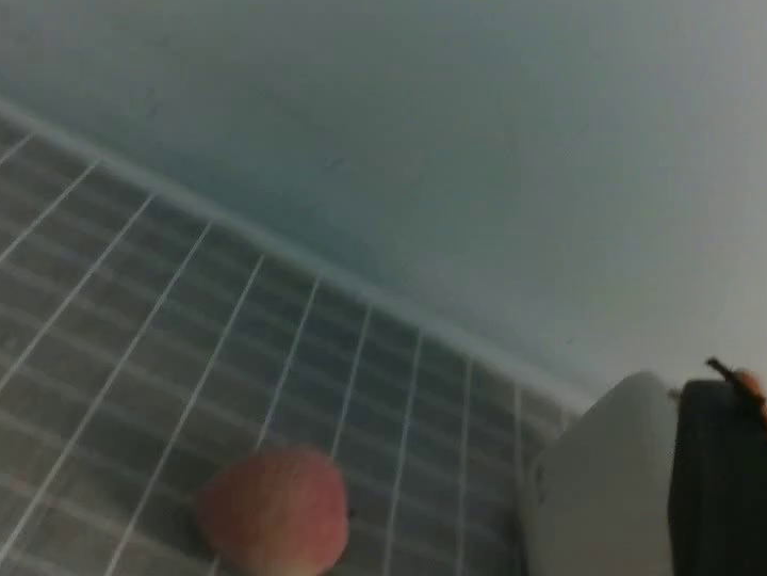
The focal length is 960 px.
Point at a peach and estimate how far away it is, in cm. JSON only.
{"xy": [273, 513], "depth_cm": 48.2}
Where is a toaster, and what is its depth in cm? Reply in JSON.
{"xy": [602, 481], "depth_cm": 56.2}
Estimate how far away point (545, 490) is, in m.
0.609
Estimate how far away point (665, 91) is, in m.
0.665
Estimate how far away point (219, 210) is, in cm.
75.1
